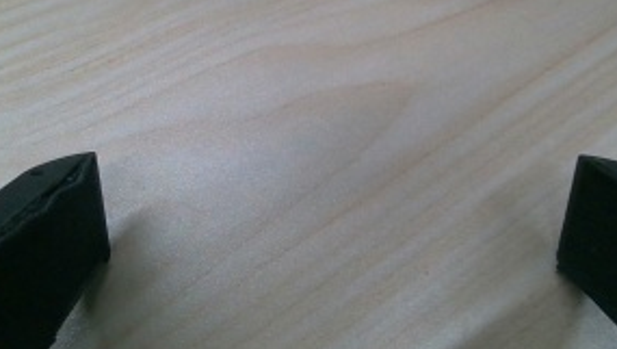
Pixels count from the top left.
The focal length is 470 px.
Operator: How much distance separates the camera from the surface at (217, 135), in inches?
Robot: 4.2
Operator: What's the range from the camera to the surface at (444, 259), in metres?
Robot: 0.098
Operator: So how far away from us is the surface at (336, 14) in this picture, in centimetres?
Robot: 12.2
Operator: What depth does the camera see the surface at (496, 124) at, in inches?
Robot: 4.3
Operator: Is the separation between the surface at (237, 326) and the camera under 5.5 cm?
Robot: No.
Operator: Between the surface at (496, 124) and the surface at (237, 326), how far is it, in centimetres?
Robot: 7.3
